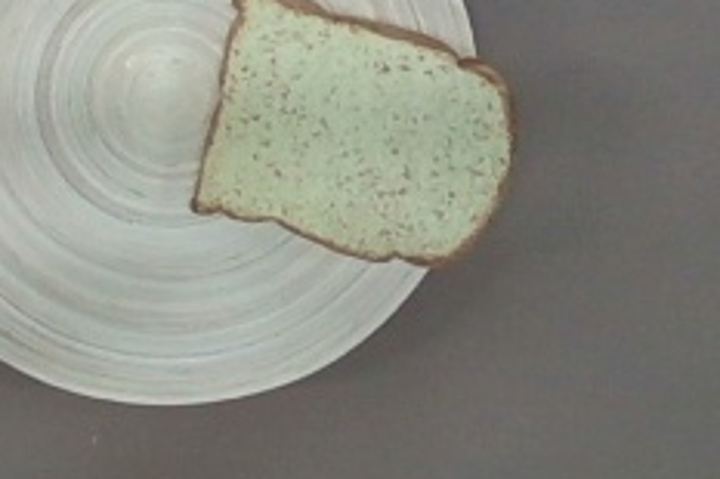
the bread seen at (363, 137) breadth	138 mm
